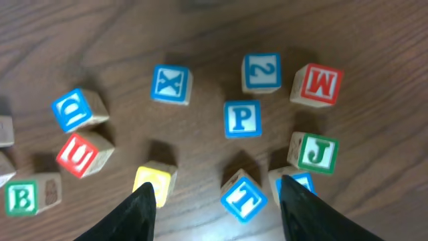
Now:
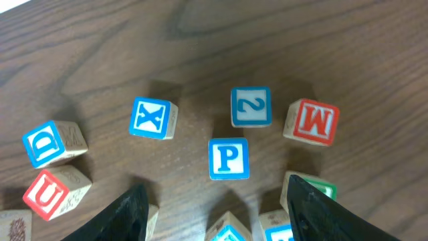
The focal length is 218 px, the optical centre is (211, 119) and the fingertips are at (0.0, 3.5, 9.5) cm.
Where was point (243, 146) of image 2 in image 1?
[255, 107]
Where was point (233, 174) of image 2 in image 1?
[246, 133]
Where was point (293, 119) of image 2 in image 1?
[300, 83]
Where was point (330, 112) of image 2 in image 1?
[334, 75]
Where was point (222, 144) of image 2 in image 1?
[237, 106]
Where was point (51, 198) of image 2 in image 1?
[82, 158]
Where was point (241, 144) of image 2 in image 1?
[254, 105]
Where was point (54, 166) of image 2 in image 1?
[81, 131]
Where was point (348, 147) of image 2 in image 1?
[348, 109]
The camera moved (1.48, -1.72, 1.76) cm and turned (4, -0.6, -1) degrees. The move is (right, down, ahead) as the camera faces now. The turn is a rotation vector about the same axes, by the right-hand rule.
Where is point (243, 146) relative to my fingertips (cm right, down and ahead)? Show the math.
Match in image 1: (255, 107)
Lens distortion: small
Without the rotation = (255, 107) rotated by (-4, 0.6, 1) degrees = (257, 123)
Disparity in y = 123 - 146 = -23 px
Pixels from centre = 123 - 119 = 4 px
Depth = (focal length × move down - pixels from centre × move ahead) / disparity = (218 × (-1.72) - 4 × 1.76) / (-23) = (-374.96 - 7.04) / (-23) = -382 / (-23) = 16.6 cm
Right of the camera = (x - centre x) × depth / focal length = (243 - 211) × 16.6 / 218 = 2.4 cm
Down from the camera = (y - centre y) × depth / focal length = (146 - 119) × 16.6 / 218 = 2.1 cm
From the fingertips = (right, down, depth) - fingertips = (2.4, 2.1, 16.6) - (0.0, 3.5, 9.5) = (2.4, -1.4, 7.1) cm
Between the fingers? no
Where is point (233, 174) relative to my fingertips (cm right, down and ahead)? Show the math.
Match in image 1: (246, 133)
Lens distortion: small
Without the rotation = (246, 133) rotated by (-4, 0.6, 1) degrees = (248, 149)
Disparity in y = 149 - 174 = -25 px
Pixels from centre = 149 - 119 = 30 px
Depth = (focal length × move down - pixels from centre × move ahead) / disparity = (218 × (-1.72) - 30 × 1.76) / (-25) = (-374.96 - 52.8) / (-25) = -427.76 / (-25) = 17.1 cm
Right of the camera = (x - centre x) × depth / focal length = (233 - 211) × 17.1 / 218 = 1.7 cm
Down from the camera = (y - centre y) × depth / focal length = (174 - 119) × 17.1 / 218 = 4.3 cm
From the fingertips = (right, down, depth) - fingertips = (1.7, 4.3, 17.1) - (0.0, 3.5, 9.5) = (1.7, 0.8, 7.6) cm
Between the fingers? no
